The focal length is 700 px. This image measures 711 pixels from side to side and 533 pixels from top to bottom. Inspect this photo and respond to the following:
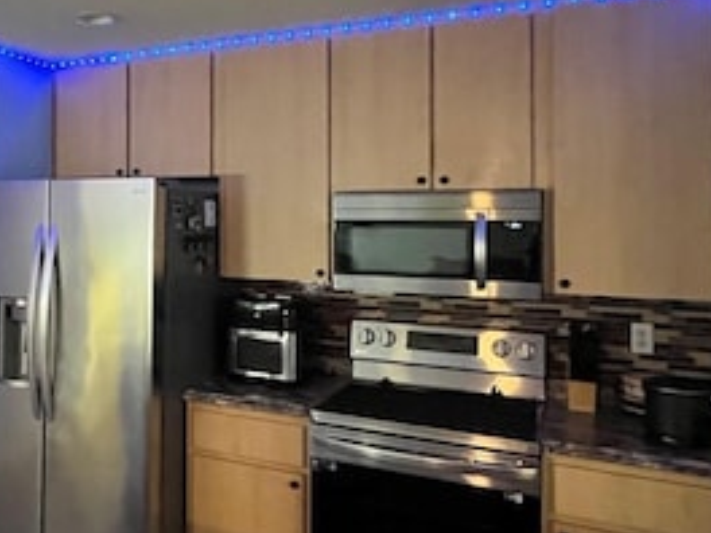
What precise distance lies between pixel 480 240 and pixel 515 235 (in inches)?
4.8

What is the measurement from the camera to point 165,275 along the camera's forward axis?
2.78 m

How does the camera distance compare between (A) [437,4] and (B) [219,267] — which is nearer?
(A) [437,4]

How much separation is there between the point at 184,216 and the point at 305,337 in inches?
32.5

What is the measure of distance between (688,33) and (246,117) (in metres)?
1.64

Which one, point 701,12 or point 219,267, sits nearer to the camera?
point 701,12

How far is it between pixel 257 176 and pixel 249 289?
59 cm

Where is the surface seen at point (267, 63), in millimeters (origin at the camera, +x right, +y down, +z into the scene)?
(-400, -905, 3044)

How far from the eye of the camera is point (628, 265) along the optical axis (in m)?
2.77

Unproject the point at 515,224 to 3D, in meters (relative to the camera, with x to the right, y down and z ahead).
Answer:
(0.55, -0.17, 2.82)

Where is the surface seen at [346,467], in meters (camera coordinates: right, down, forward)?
(-0.07, 0.71, 2.68)

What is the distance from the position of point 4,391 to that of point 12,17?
5.32 feet

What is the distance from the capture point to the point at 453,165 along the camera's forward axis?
2.90 meters

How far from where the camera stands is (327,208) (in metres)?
3.03

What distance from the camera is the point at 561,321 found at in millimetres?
3060

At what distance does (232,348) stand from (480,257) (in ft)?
3.61

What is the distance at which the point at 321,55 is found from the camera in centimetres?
299

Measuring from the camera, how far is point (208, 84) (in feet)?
10.2

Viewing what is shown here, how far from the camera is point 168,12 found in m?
2.55

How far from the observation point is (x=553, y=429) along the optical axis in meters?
2.63
